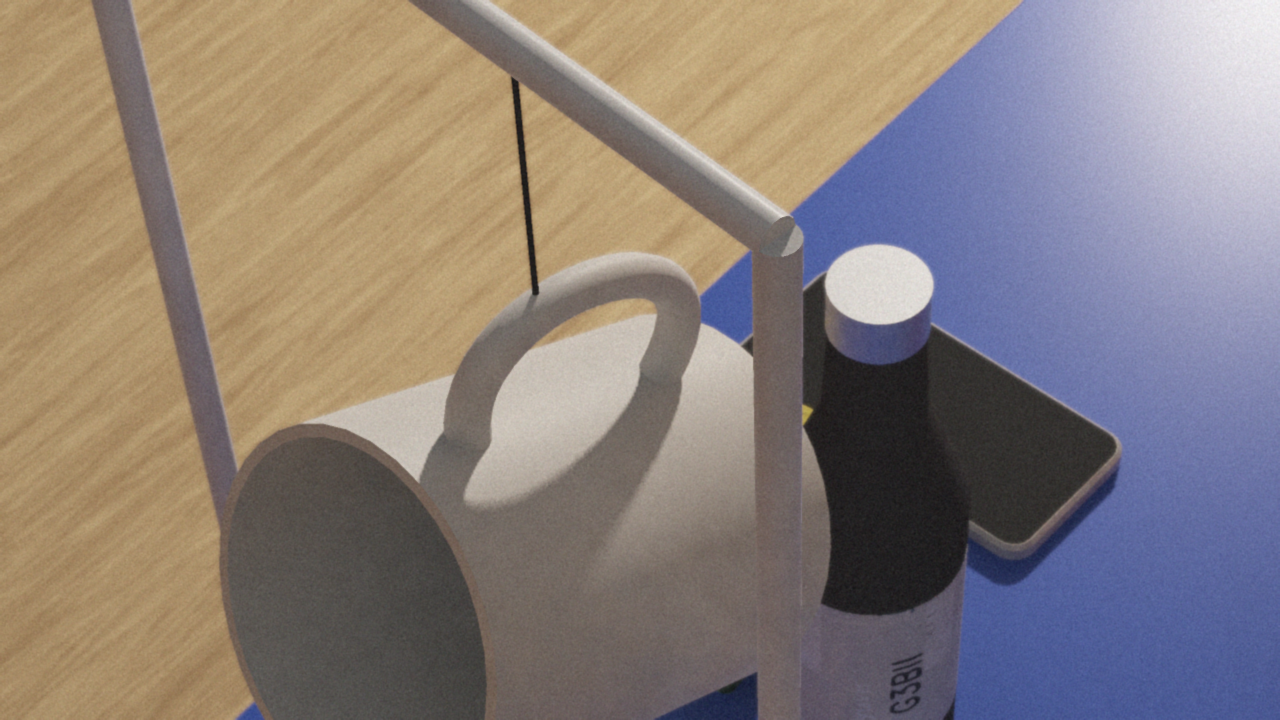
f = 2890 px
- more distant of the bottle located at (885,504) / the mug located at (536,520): the bottle
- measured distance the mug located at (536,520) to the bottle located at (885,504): 27.0 centimetres
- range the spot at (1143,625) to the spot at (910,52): 150.6 centimetres
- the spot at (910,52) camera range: 247.2 centimetres
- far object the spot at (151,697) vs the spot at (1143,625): the spot at (151,697)
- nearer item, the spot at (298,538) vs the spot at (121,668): the spot at (298,538)
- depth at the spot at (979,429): 106.0 centimetres
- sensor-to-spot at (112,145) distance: 243.5 centimetres
